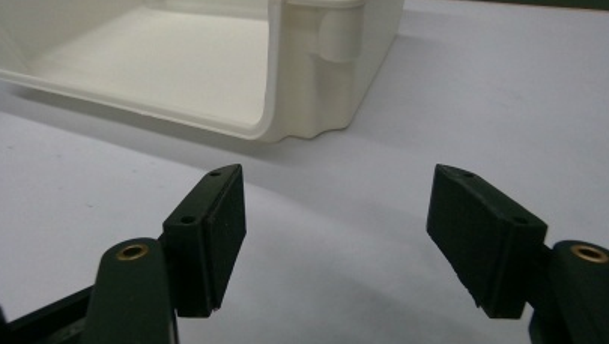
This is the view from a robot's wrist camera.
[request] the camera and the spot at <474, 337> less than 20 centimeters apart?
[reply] yep
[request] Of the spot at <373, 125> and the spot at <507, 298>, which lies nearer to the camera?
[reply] Pretty sure it's the spot at <507, 298>.
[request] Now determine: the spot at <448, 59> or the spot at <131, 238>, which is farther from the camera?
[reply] The spot at <448, 59>, I'd say.
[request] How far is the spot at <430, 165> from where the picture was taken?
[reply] That's 16.7 centimeters.
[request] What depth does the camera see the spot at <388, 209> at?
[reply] About 14.9 centimeters.
